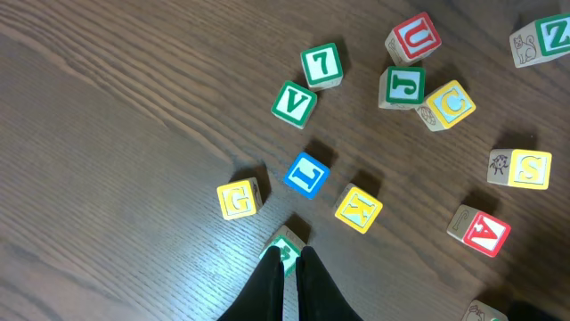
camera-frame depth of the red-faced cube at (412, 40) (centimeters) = 23.4
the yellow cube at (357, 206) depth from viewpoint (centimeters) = 24.2
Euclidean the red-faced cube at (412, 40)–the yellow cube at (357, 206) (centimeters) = 14.3
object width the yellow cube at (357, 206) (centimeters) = 3.4
